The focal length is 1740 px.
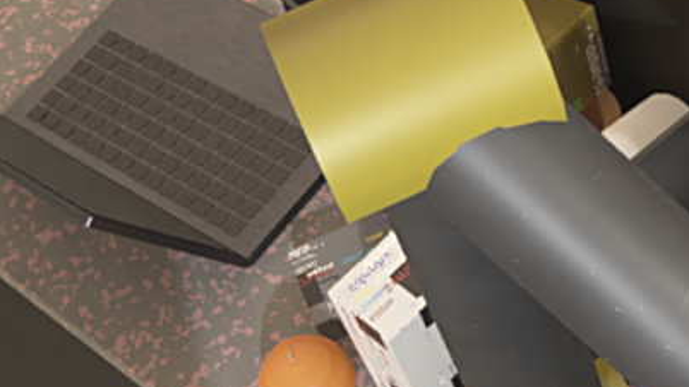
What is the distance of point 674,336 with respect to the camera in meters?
0.770

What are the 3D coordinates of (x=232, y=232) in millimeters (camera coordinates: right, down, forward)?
(-90, 31, 1397)

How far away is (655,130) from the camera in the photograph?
123.2 cm

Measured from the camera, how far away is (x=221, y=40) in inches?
60.15

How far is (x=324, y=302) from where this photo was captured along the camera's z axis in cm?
131.1

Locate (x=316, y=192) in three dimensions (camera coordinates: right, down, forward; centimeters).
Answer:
(-2.3, -0.1, 141.0)

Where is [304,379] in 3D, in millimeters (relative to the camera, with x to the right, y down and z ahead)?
(-29, 132, 1234)

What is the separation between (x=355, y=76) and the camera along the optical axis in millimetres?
745

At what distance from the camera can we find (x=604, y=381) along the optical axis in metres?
1.072

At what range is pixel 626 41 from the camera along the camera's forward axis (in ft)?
4.274

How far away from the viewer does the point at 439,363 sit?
1.141 m

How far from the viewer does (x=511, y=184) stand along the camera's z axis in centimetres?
76.1
